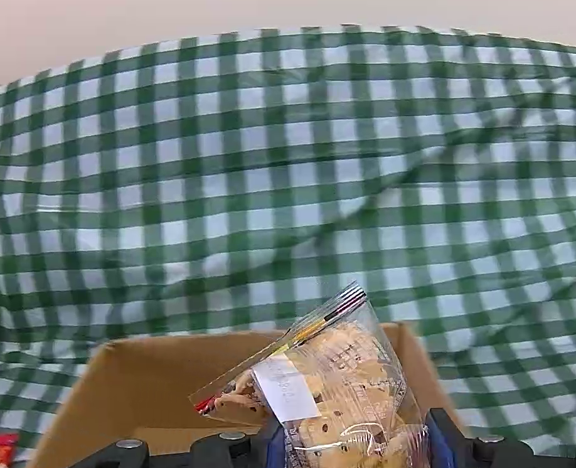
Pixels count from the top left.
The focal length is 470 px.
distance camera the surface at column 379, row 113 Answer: Approximately 646 millimeters.
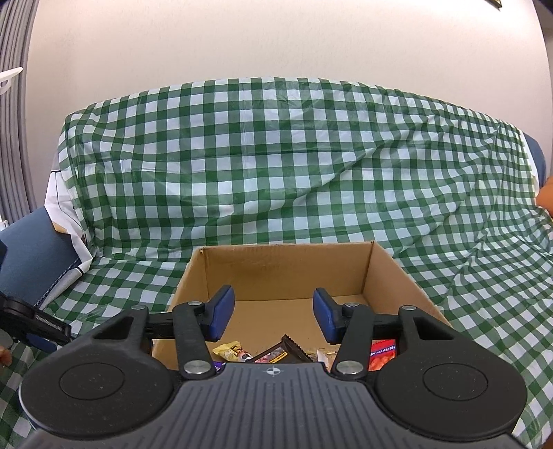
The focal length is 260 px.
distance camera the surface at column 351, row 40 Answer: Approximately 616 millimeters.
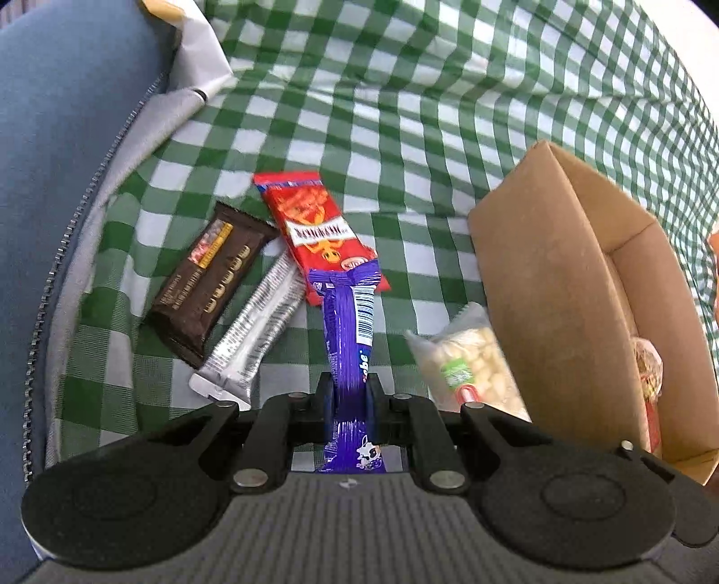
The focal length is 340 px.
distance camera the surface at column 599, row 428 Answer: Approximately 163 millimeters.
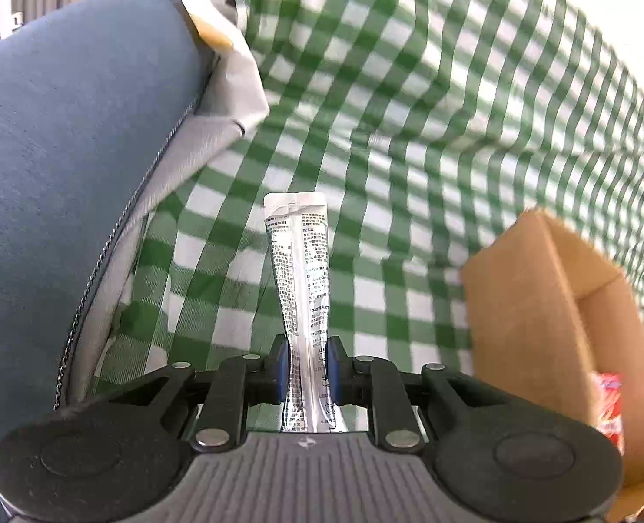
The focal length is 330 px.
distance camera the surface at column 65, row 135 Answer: Approximately 121 millimeters.
